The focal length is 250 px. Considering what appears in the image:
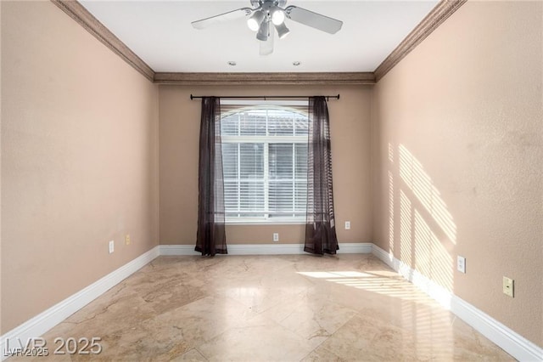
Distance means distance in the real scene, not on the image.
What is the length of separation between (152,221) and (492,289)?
373cm

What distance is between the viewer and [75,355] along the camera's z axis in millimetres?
1657

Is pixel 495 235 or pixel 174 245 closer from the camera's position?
pixel 495 235

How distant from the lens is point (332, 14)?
2.26 meters

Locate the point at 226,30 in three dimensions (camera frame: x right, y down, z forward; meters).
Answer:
(-0.45, -1.50, 2.52)

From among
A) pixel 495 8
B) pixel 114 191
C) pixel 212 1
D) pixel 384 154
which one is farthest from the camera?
pixel 384 154

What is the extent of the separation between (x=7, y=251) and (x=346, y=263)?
3241 millimetres

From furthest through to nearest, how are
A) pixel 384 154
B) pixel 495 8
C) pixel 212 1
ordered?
1. pixel 384 154
2. pixel 212 1
3. pixel 495 8

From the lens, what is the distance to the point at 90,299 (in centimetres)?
236

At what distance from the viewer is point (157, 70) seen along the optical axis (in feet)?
11.5

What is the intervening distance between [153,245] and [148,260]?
0.23 metres

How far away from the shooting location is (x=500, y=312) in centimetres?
173

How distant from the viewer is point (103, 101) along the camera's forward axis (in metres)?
2.56

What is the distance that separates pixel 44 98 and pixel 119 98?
98cm

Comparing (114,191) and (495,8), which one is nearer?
(495,8)

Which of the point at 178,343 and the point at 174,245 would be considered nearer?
the point at 178,343

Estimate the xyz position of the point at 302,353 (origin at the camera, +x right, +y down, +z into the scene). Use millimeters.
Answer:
(201, 1123, 1643)

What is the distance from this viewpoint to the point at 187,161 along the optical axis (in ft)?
12.1

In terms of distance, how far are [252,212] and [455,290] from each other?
100 inches

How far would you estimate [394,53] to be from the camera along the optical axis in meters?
2.97

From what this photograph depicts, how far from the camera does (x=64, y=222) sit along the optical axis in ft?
6.86

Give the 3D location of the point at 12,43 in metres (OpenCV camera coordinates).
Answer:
(-1.71, -0.91, 1.67)

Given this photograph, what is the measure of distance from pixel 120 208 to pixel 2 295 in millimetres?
1326
